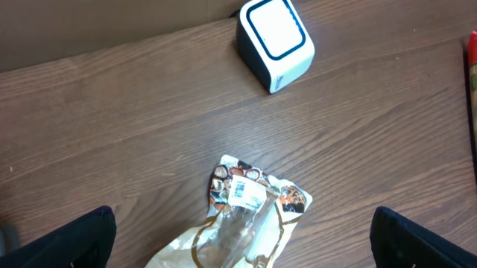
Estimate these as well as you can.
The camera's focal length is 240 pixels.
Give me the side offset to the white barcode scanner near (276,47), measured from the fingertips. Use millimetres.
right: 53
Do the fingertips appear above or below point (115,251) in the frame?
above
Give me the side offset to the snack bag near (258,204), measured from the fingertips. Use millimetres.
right: 26
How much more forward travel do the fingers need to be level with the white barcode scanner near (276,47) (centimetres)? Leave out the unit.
30.2
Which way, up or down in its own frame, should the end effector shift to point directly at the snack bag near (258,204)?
down
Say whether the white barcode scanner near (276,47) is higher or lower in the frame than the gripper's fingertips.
higher
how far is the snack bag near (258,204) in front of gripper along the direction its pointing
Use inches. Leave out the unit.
7.3
